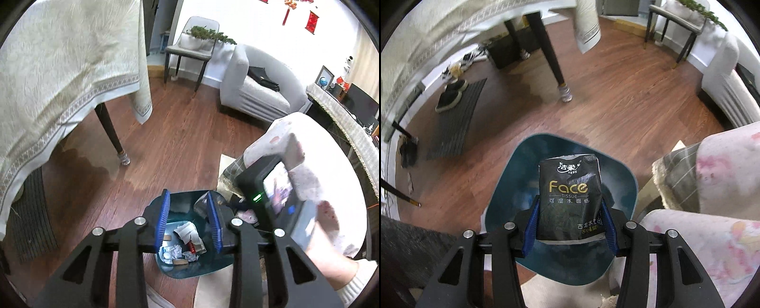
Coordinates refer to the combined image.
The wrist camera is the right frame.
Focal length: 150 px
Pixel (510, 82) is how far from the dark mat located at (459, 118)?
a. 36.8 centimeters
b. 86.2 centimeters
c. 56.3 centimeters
a
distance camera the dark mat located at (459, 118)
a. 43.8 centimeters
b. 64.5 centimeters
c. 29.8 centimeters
b
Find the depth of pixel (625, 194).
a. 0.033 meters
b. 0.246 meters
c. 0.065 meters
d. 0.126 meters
b
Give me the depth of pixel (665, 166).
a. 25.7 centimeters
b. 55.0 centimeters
a
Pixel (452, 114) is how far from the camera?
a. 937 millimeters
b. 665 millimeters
b
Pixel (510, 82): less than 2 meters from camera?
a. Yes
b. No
a
